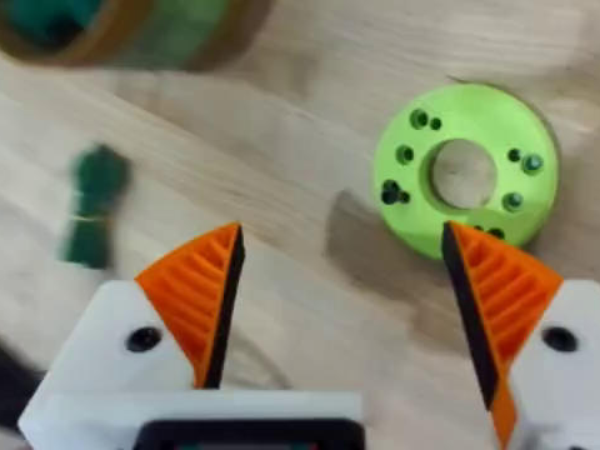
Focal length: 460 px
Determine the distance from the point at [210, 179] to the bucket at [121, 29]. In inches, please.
4.6 in
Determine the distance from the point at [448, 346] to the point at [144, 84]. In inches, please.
10.7 in
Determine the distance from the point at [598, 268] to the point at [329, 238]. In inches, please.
5.7 in
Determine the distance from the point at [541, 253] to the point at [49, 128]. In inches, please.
15.0 in
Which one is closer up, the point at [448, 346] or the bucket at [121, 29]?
The bucket at [121, 29]
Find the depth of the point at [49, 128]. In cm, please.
39.3 cm
